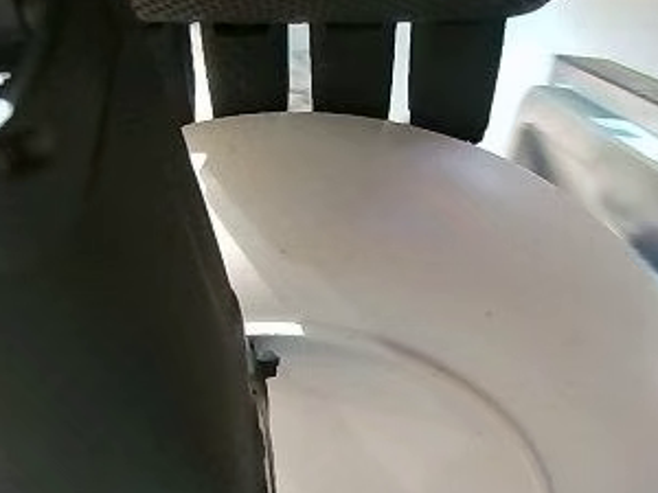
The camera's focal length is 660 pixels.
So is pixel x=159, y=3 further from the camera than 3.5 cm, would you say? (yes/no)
yes

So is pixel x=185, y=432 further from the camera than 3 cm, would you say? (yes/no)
yes

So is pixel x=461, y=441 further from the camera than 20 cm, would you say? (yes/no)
no

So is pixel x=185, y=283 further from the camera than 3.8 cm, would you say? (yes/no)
yes

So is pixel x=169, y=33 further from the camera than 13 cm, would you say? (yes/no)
no

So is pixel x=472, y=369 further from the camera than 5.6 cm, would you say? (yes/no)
yes

